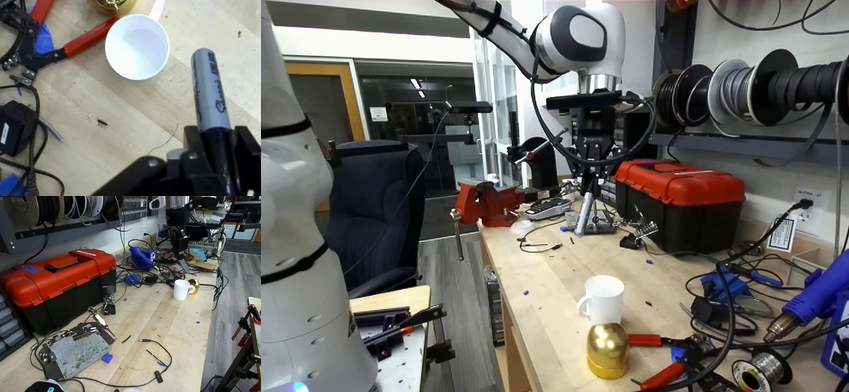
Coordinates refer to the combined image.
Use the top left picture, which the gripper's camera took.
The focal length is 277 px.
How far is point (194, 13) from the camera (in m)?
0.38
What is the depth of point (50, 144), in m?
0.41
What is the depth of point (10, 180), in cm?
40.2
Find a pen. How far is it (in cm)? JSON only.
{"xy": [210, 89], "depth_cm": 18.4}
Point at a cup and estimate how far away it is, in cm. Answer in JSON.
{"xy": [137, 47], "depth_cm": 32.5}
